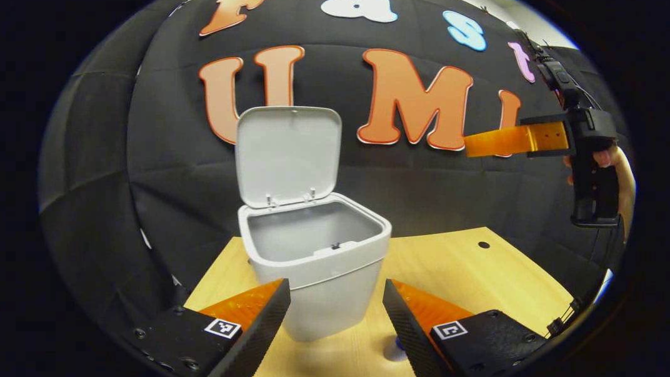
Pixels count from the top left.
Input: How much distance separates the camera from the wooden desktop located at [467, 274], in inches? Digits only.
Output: 19.6
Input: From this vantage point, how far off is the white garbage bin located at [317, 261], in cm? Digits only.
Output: 22.2
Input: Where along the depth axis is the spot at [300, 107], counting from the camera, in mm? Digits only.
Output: 343
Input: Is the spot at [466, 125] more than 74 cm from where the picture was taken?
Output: No
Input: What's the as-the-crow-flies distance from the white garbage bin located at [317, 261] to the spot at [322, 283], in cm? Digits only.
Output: 5.2
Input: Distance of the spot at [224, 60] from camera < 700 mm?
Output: Yes
